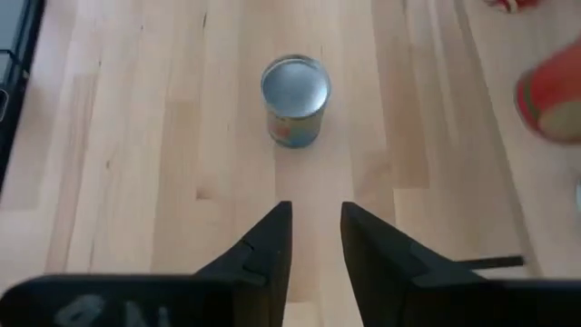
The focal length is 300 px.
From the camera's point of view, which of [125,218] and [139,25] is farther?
[139,25]

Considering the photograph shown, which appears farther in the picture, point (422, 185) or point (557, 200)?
point (422, 185)

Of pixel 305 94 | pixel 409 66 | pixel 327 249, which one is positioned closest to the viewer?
pixel 305 94

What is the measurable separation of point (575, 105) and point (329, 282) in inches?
10.28

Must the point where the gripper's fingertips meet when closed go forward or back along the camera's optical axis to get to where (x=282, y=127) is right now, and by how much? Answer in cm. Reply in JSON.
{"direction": "forward", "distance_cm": 19.3}

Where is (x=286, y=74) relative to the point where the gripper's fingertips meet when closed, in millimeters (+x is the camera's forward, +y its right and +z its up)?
(172, -14, 101)

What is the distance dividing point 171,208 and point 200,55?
0.206m

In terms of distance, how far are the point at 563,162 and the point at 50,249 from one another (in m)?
0.501

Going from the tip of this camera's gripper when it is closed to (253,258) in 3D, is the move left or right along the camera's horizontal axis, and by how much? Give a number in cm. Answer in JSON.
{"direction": "left", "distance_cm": 1.8}

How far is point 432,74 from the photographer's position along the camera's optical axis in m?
0.393

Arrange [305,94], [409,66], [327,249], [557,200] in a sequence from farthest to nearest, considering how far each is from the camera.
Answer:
1. [409,66]
2. [327,249]
3. [305,94]
4. [557,200]

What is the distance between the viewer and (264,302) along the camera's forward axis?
0.051m

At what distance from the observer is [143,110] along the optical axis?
0.376 m

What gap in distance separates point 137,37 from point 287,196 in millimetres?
302

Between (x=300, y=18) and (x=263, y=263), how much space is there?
41.7cm

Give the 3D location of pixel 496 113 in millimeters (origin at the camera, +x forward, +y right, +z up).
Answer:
(224, 159, 37)

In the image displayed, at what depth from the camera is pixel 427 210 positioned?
34.8 cm

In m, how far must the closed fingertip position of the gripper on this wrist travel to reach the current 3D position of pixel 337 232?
0.245

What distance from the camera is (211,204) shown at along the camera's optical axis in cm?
34.8

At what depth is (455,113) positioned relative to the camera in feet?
1.244

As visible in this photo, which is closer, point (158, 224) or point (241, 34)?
point (158, 224)

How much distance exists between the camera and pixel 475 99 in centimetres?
38.4

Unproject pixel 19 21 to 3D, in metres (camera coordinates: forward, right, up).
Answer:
(0.403, -0.373, 0.194)

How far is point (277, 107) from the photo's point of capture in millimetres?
275

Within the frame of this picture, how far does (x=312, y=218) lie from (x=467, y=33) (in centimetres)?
23.7

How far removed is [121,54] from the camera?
39.6cm

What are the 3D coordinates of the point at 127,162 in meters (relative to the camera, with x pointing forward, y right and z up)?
(0.360, -0.200, -0.001)
